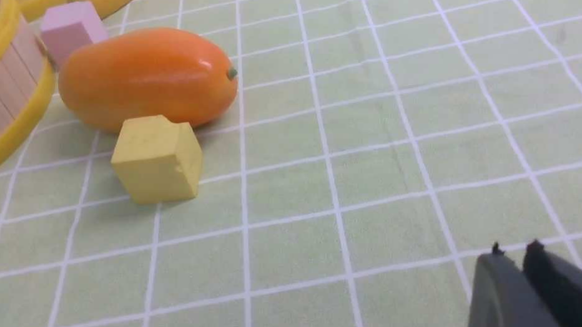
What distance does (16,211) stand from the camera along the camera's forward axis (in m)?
0.33

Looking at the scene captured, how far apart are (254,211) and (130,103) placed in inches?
3.85

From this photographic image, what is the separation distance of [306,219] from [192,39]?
0.13 m

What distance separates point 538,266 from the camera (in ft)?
0.33

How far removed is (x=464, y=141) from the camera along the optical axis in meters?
0.30

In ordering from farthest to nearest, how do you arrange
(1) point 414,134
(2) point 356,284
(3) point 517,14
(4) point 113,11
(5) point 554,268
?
(4) point 113,11
(3) point 517,14
(1) point 414,134
(2) point 356,284
(5) point 554,268

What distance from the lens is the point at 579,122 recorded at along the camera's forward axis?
0.30m

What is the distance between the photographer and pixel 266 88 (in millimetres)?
369

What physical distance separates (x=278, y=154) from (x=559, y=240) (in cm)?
14.9

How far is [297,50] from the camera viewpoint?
1.287ft

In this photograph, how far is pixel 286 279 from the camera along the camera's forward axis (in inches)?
10.36

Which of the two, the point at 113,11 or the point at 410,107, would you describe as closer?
the point at 410,107

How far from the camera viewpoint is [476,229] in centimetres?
26.3

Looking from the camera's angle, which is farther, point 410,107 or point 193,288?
point 410,107

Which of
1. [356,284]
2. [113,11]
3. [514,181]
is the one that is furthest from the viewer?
[113,11]

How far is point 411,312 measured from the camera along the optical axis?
24.0cm

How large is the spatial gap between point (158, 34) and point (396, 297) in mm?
200

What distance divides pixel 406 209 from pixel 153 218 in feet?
0.44

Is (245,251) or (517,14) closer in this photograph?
(245,251)

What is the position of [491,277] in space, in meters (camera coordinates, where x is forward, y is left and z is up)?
(0.099, -0.035, -0.020)

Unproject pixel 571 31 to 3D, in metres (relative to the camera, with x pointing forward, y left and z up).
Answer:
(0.350, -0.172, 0.081)

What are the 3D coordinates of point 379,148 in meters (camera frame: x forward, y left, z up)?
(0.310, -0.048, 0.008)

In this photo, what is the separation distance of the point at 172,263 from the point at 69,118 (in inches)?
6.28
